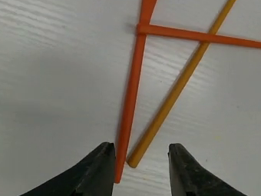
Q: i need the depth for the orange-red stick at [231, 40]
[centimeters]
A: Roughly 24.2 cm.
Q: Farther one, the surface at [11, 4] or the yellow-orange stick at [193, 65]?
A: The yellow-orange stick at [193, 65].
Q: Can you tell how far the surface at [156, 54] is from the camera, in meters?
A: Roughly 0.228 m.
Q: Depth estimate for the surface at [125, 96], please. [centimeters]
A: Roughly 22.6 cm.
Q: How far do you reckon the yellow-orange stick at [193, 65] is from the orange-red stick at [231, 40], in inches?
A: Roughly 1.5 in.
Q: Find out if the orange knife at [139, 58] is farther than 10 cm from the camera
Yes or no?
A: Yes.
